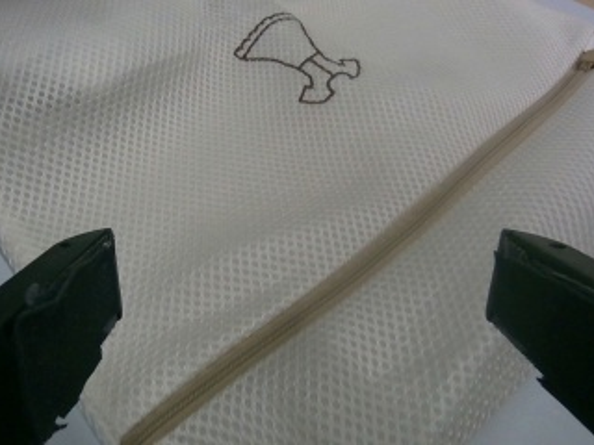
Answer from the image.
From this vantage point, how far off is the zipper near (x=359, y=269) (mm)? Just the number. 167
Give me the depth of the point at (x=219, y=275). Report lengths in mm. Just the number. 165
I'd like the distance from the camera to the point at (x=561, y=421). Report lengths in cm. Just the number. 15.8
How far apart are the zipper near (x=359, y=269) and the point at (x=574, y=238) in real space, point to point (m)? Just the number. 0.103
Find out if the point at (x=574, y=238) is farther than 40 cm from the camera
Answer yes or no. No.
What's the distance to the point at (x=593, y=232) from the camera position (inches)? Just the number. 7.7
